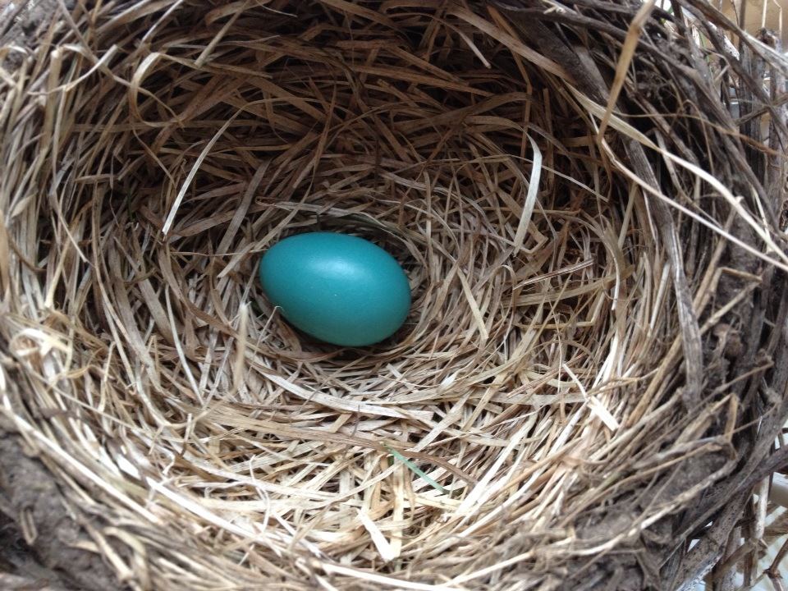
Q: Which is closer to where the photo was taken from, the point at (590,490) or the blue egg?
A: point at (590,490)
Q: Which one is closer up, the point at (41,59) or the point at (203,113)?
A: point at (41,59)
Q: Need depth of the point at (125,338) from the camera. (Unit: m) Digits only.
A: 0.170
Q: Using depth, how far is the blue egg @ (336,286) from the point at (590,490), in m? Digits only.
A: 0.059
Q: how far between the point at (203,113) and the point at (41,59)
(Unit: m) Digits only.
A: 0.035
